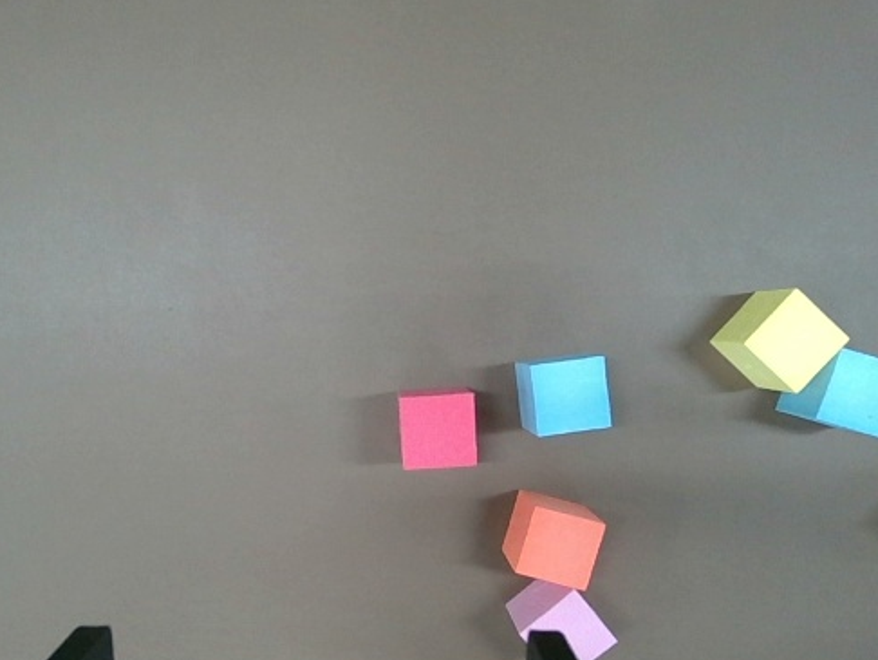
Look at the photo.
**If this image loads line by line from the top down, which of the light blue block located at (853, 396) or the orange block located at (551, 541) appears on screen first?**
the light blue block

**In the camera image, which way should you move to go from the light blue block located at (853, 396) toward the orange block located at (551, 541), right or left?**
left

**Compared with the orange block located at (551, 541), which side edge of the frame is the light blue block located at (853, 396) farther from, right or left?**
left

**If the photo is revealed on screen with a downward wipe, which of the light blue block located at (853, 396) or the orange block located at (551, 541) shows up first?**
the light blue block

